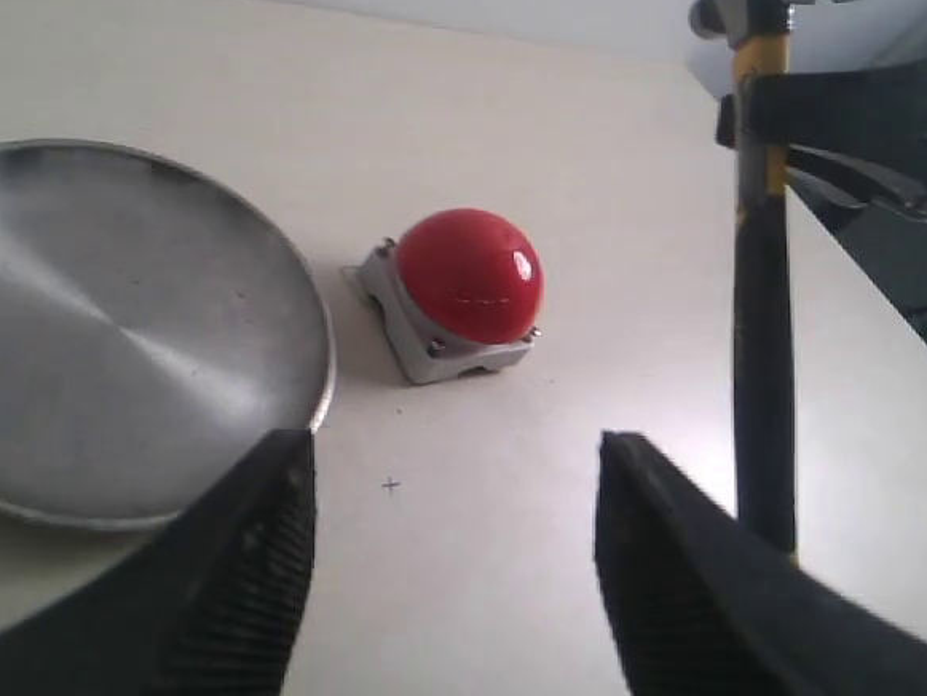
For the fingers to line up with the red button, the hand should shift 6 mm right.
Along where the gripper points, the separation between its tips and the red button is 288 mm.
